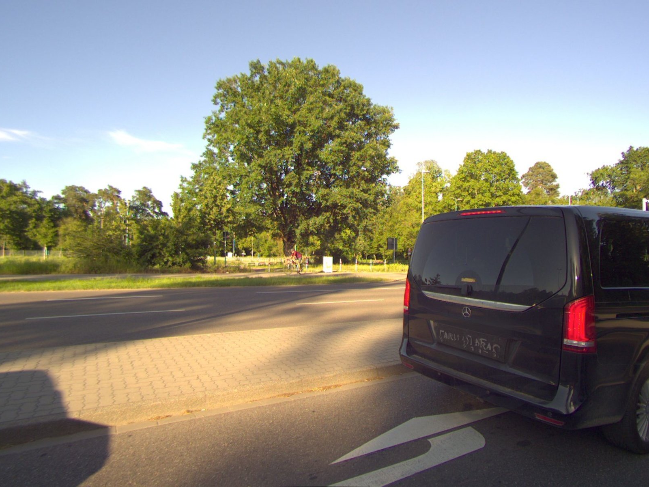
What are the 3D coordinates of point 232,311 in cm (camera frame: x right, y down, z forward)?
(-203, 145, 880)

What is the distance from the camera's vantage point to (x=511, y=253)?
2888mm

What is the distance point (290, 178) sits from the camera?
1343 inches

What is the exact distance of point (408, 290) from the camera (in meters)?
3.93

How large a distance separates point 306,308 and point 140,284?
8854 millimetres

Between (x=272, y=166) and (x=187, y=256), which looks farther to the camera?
(x=272, y=166)

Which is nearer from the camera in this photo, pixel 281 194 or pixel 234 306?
pixel 234 306

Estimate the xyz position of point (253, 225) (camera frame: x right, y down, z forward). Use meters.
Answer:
(-7.26, -1.82, 40.83)

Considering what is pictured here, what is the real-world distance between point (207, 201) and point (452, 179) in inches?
2395

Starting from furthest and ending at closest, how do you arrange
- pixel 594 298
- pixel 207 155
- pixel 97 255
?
pixel 207 155, pixel 97 255, pixel 594 298

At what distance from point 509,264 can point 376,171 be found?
35.3 meters

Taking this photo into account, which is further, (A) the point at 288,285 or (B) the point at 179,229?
(B) the point at 179,229

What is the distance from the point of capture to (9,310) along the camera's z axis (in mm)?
8537

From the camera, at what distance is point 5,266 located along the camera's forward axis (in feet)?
66.2

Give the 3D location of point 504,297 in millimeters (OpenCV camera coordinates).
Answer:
(1381, 397, 3050)

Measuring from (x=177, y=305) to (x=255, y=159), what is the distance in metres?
25.9

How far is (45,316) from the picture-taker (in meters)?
7.79

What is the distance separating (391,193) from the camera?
39.0m

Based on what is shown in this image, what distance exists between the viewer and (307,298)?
11.6 meters

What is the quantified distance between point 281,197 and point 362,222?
10.8m

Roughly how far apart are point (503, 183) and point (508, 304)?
76.0 m

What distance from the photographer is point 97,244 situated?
23008 millimetres

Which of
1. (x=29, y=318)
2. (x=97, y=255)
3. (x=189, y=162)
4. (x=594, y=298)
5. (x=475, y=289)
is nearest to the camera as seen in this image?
(x=594, y=298)
